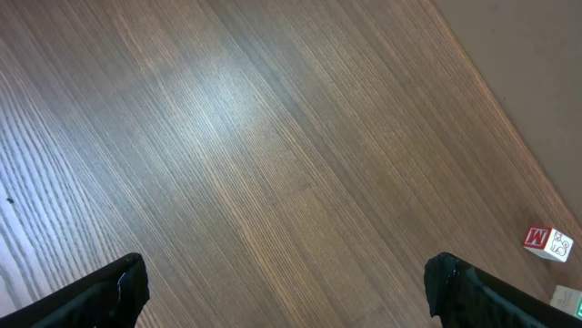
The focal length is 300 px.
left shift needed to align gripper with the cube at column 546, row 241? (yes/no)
No
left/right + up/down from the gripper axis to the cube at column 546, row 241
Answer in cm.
30.6 cm to the right, then 16.4 cm down
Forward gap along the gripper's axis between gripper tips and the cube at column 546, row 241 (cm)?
Approximately 20.3 cm
